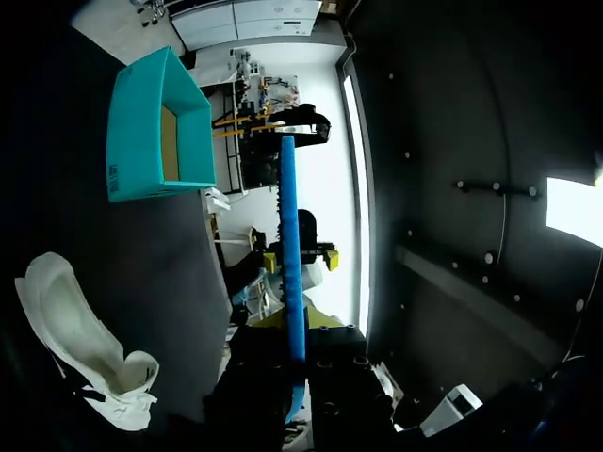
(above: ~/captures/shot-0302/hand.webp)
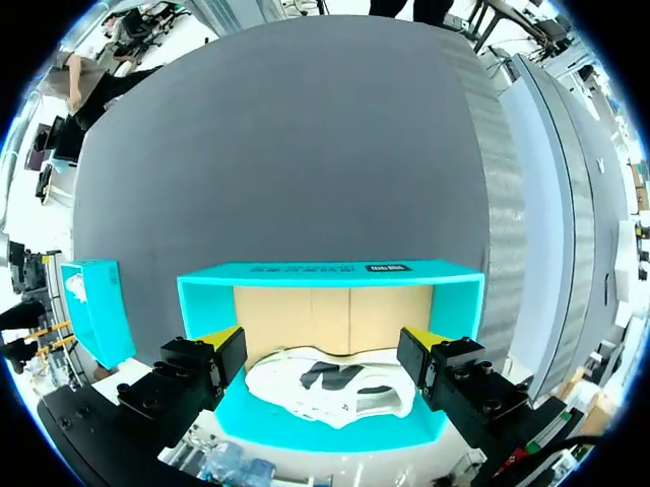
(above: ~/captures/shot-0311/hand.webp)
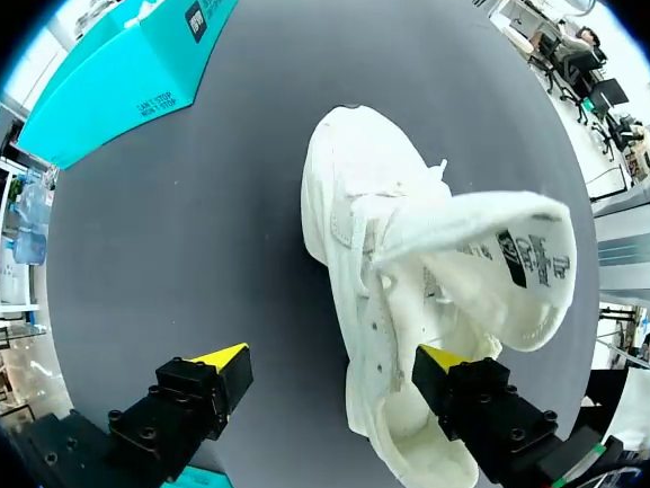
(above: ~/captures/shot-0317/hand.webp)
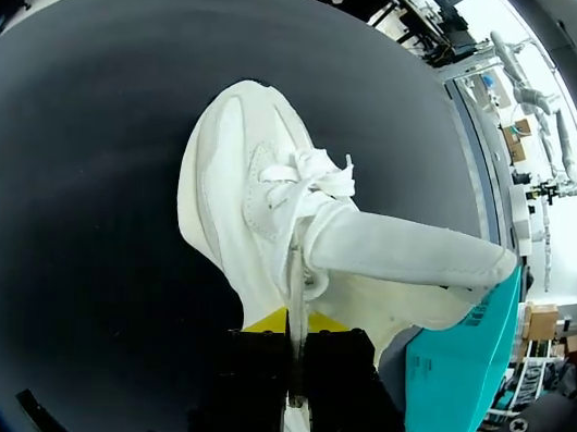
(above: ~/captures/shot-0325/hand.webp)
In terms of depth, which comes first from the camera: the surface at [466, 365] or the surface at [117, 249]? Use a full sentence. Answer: Of the surface at [117, 249] and the surface at [466, 365], the one nearer the lens is the surface at [117, 249].
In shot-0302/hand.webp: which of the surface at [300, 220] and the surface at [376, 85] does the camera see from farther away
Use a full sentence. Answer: Comparing how far the surface at [300, 220] and the surface at [376, 85] are from the camera, the farther is the surface at [376, 85].
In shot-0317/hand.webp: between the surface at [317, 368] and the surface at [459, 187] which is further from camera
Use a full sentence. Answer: Between the surface at [317, 368] and the surface at [459, 187], the more distant from the lens is the surface at [459, 187].
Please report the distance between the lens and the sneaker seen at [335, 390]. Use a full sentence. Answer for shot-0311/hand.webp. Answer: The sneaker seen at [335, 390] has a depth from the camera of 0.26 meters.
